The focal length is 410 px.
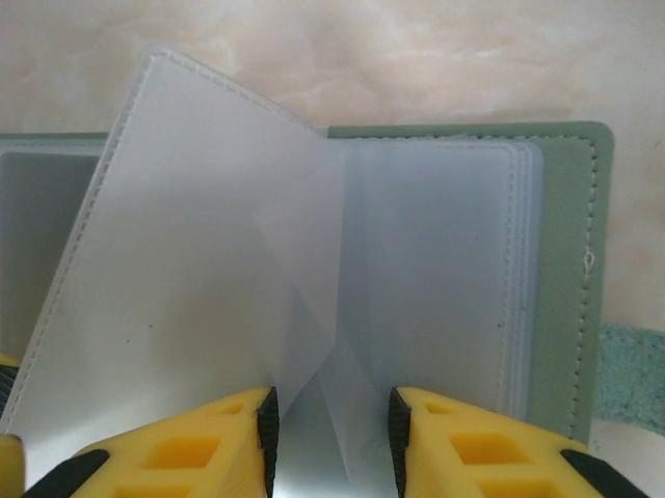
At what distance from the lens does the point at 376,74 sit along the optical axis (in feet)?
0.305

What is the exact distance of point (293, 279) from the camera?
0.298 feet

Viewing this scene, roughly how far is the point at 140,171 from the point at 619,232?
0.108 meters

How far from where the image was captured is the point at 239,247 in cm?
9.2

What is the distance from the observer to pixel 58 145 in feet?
0.331

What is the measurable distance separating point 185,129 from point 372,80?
0.046m

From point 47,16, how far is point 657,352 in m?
0.167

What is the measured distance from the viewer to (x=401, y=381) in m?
0.090

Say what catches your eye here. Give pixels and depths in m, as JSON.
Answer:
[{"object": "lifted sleeve", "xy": [187, 259], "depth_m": 0.094}]

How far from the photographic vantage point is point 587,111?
0.284 ft

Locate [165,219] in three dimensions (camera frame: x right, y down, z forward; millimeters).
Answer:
(-39, -8, 95)

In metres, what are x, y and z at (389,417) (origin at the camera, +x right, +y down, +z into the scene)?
(0.013, 0.036, 0.090)

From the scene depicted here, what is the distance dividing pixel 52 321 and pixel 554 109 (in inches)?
4.95

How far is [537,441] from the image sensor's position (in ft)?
0.215

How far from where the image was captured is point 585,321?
85 mm
